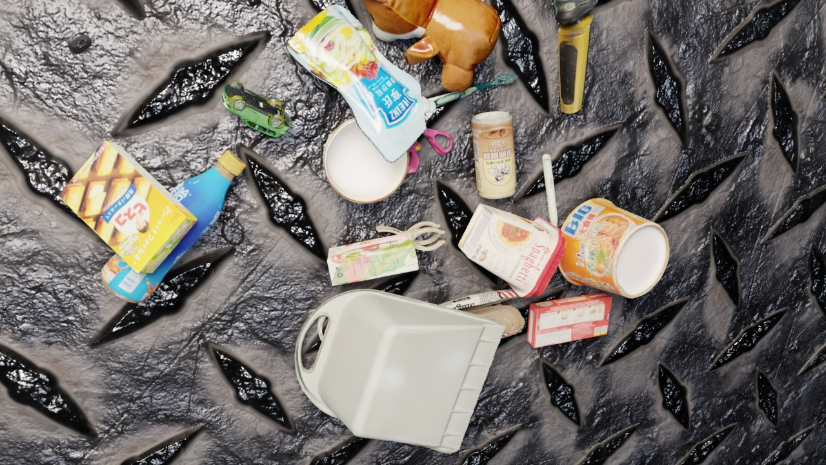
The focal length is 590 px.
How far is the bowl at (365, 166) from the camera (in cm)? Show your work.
Endpoints: (325, 143), (398, 188)
Physical span ≈ 11.4 cm
Span in pixels = √((398 - 325)² + (188 - 143)²) = 86 px
Depth = focal length × physical span / span in pixels = 590 × 11.4 / 86 = 78.2 cm
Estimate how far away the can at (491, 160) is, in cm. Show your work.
Endpoints: (491, 111), (497, 199)
Physical span ≈ 12.7 cm
Span in pixels = √((497 - 491)² + (199 - 111)²) = 88 px
Depth = focal length × physical span / span in pixels = 590 × 12.7 / 88 = 85.1 cm
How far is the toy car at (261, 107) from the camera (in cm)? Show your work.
Endpoints: (222, 94), (291, 127)
Physical span ≈ 9.4 cm
Span in pixels = √((291 - 222)² + (127 - 94)²) = 76 px
Depth = focal length × physical span / span in pixels = 590 × 9.4 / 76 = 73.0 cm
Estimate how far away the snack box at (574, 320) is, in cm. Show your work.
Endpoints: (528, 326), (610, 311)
Physical span ≈ 14.6 cm
Span in pixels = √((610 - 528)² + (326 - 311)²) = 83 px
Depth = focal length × physical span / span in pixels = 590 × 14.6 / 83 = 103.8 cm
